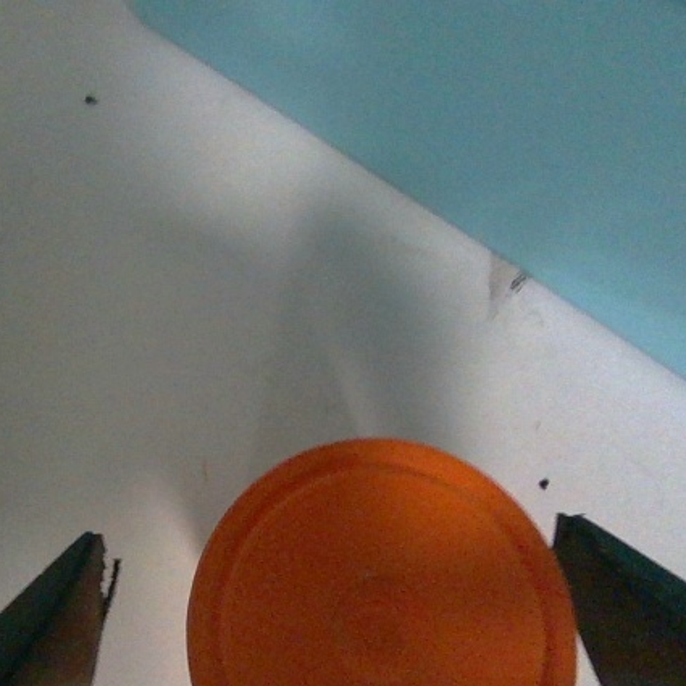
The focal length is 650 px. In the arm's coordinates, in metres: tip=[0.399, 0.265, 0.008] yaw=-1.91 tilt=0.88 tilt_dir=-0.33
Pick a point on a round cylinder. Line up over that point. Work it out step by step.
Round cylinder: pixel (383, 614)
Going straight down, the gripper lands at: (301, 539)
Offset right in the image ≈ 0.008 m
Offset up in the image ≈ -0.012 m
Image right, in the arm's axes = (cos(yaw), sin(yaw)) = (cos(-1.91), sin(-1.91)) = (-0.333, -0.943)
Image up, in the arm's axes = (-sin(yaw), cos(yaw)) = (0.943, -0.333)
Move = offset right * image right + offset up * image up = 0.008 * (-0.333, -0.943) + (-0.012) * (0.943, -0.333) = (-0.014, -0.004) m
Goal = tip + move = (0.399, 0.265) + (-0.014, -0.004) = (0.385, 0.261) m
Length of the move = sqrt((-0.014)^2 + (-0.004)^2) = 0.015 m
Lined up before moving (within 0.02 m)? 0.015 < 0.02, so yes
